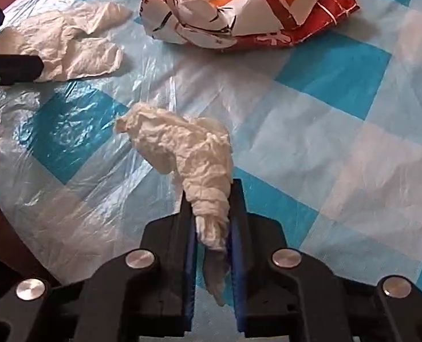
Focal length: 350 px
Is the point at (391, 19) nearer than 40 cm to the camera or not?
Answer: yep
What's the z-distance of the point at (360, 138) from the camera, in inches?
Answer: It's about 6.5 in away.
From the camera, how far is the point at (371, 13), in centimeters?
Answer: About 20.2 cm from the camera.
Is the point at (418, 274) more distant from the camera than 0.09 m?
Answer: yep
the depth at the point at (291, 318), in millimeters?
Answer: 70 mm or so.
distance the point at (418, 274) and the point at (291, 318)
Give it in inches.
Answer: It's about 3.8 in.
